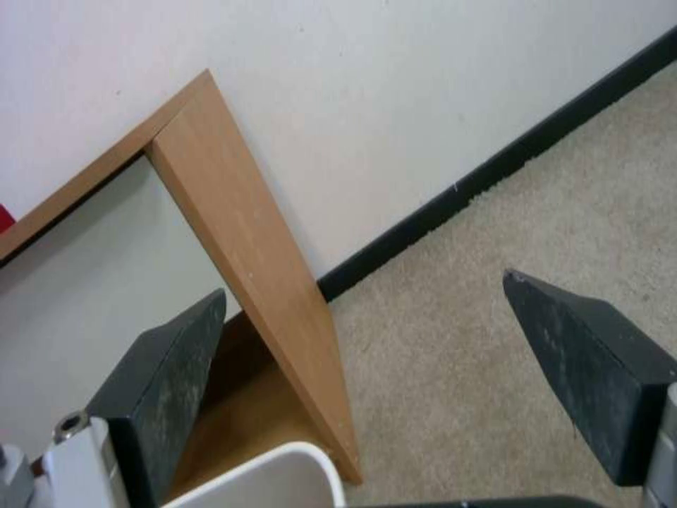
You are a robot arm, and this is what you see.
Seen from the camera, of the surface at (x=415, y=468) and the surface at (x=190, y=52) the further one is the surface at (x=190, y=52).
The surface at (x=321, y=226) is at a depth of 0.71 metres.
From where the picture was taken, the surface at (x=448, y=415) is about 0.48 metres away.
